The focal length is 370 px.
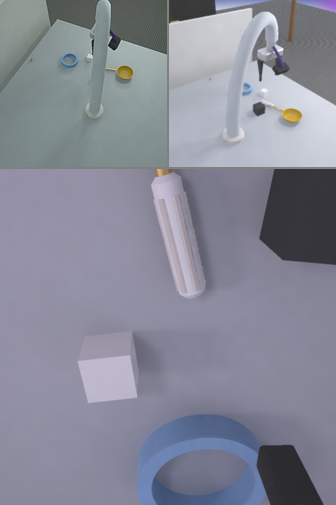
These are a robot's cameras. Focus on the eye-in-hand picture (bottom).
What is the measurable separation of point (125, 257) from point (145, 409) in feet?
0.367

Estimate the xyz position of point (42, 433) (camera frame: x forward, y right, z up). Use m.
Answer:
(0.271, -0.092, -0.071)

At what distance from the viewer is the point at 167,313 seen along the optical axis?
231mm

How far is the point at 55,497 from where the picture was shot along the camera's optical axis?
0.304m

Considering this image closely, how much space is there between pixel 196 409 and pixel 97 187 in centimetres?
16.1

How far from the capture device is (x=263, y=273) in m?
0.221

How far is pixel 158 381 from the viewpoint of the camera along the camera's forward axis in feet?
0.836

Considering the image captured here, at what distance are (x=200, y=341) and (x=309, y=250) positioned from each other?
0.303 feet

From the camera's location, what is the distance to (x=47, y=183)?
0.632 feet

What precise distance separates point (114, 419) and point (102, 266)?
0.373 ft

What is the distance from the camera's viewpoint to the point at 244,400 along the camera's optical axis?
10.46 inches

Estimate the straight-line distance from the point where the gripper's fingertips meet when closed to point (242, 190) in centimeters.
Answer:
15.5

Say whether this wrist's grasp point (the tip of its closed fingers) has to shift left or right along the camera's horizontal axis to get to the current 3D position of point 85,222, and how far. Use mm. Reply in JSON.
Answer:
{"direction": "left", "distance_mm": 29}

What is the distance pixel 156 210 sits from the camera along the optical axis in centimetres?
19.3

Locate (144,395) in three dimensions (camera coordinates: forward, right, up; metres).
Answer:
(0.259, -0.016, -0.041)

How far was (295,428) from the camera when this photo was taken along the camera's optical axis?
280mm

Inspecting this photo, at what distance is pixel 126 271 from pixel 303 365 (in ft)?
0.445

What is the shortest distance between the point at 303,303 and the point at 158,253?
9.6 centimetres

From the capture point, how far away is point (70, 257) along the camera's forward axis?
0.211 meters

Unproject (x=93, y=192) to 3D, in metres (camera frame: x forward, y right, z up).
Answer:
(0.196, -0.039, 0.076)
